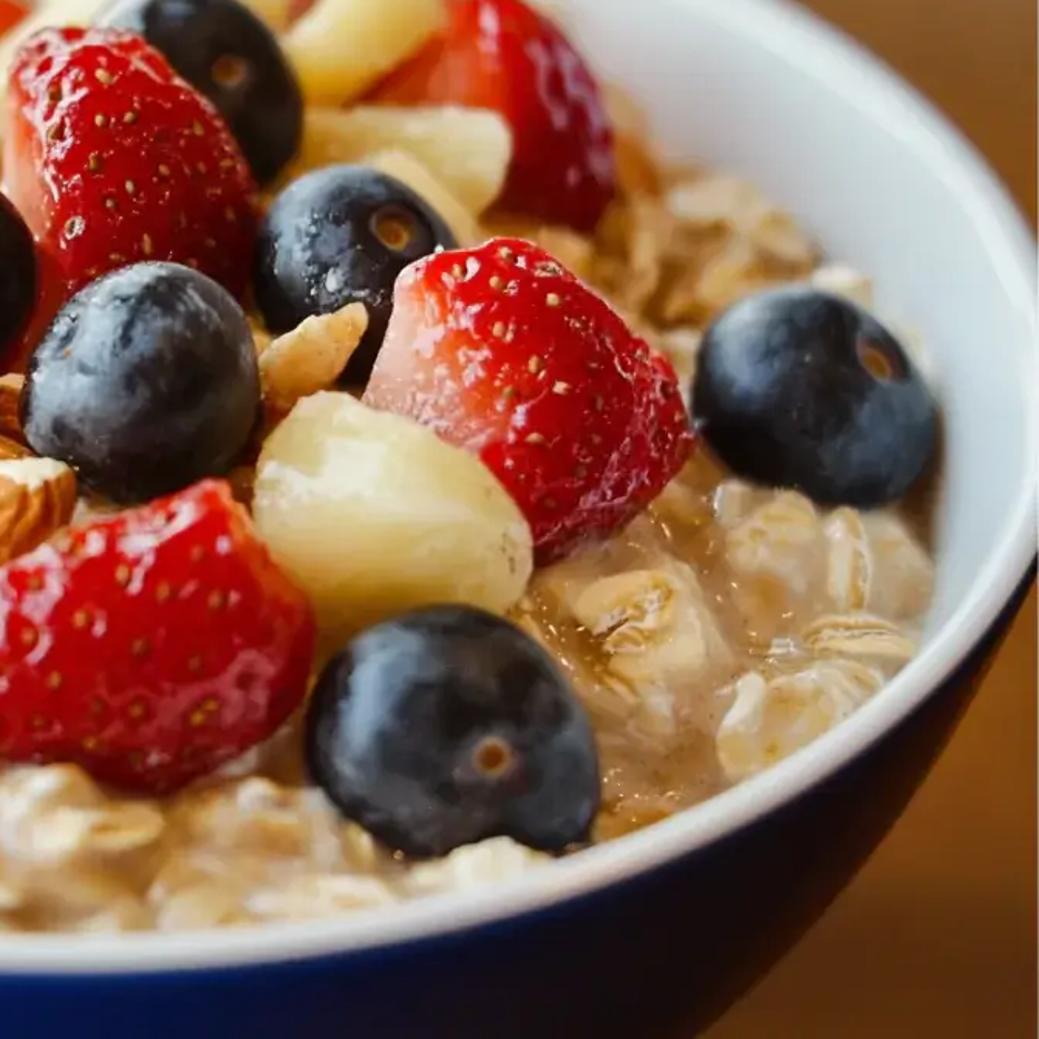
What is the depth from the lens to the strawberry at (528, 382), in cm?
24.9
